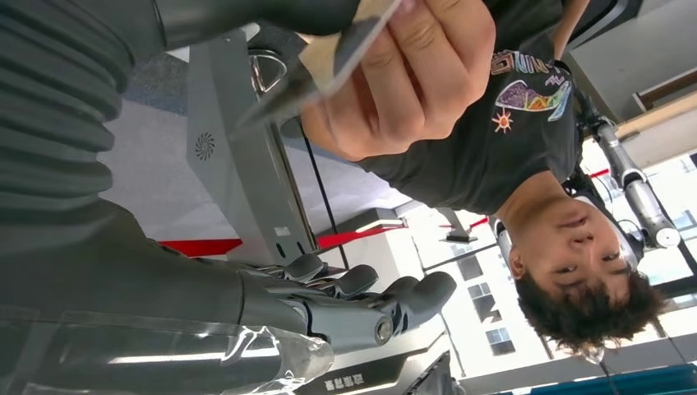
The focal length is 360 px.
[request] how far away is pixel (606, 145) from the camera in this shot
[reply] 105.6 cm.
